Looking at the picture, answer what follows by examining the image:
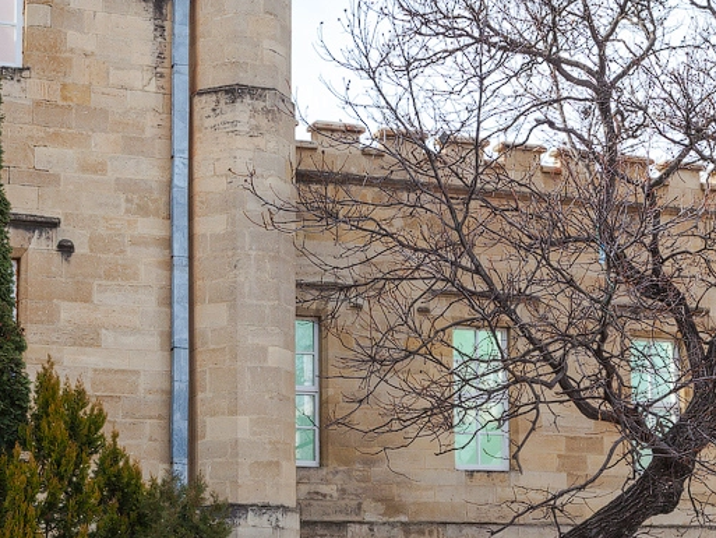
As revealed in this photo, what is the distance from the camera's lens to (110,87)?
815 inches

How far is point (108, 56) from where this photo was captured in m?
20.8

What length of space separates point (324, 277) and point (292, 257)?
2.18 m

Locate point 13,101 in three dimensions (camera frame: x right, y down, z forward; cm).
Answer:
(-439, -213, 2018)

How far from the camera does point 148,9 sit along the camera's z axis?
21.0 meters

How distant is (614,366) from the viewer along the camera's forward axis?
62.3ft

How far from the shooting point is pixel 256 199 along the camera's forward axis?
20.1 m

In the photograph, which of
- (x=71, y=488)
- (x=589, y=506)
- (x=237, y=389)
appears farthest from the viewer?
(x=589, y=506)

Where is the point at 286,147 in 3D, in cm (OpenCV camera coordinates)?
(-94, -161, 2071)

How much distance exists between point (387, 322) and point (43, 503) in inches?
245

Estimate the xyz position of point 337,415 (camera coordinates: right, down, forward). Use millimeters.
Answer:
(-302, 2115, 22316)

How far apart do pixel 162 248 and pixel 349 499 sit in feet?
15.6

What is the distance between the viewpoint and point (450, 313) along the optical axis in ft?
76.6

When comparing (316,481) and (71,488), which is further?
(316,481)

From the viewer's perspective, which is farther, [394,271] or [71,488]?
[394,271]

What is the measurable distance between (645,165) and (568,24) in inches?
82.8

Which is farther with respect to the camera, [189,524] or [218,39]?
[218,39]

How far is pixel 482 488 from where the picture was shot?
911 inches

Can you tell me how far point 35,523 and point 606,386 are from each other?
22.6 ft

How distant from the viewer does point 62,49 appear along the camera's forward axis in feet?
67.4

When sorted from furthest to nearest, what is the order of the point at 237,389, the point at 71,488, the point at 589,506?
the point at 589,506 > the point at 237,389 > the point at 71,488

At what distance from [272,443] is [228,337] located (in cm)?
147

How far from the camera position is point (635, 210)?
2056cm
